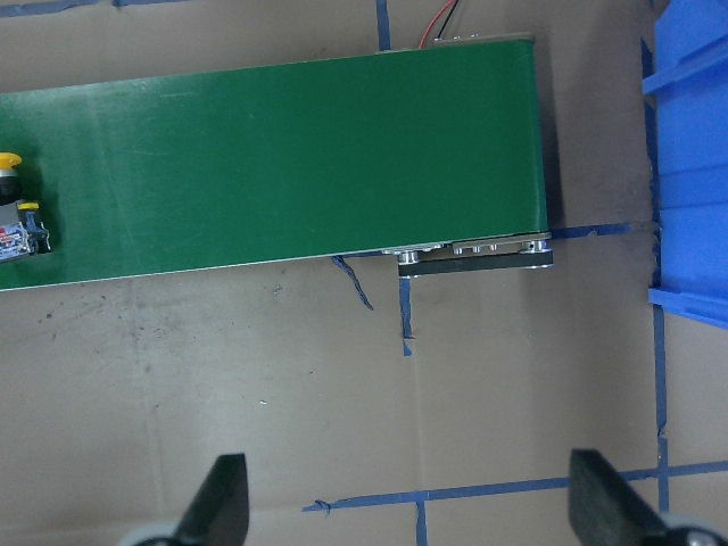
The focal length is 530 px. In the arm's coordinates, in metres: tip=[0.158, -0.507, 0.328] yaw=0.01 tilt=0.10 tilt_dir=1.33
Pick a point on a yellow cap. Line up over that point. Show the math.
Yellow cap: at (8, 159)
Going straight down, the gripper lands at: (372, 329)
Gap right in the picture ~ -0.278 m
Gap up in the picture ~ 0.146 m
Picture right, in the arm's axes = (cos(yaw), sin(yaw)) = (cos(0.01), sin(0.01)) = (1.000, 0.010)
Picture up, in the arm's axes = (-sin(yaw), cos(yaw)) = (-0.010, 1.000)
Move = gap right * picture right + gap up * picture up = -0.278 * (1.000, 0.010) + 0.146 * (-0.010, 1.000) = (-0.279, 0.143) m
New position = tip + move = (0.158, -0.507) + (-0.279, 0.143) = (-0.121, -0.364) m
Length of the move = sqrt((-0.279)**2 + 0.143**2) = 0.314 m
Lined up to begin with (within 0.02 m)? 0.314 >= 0.02, so no
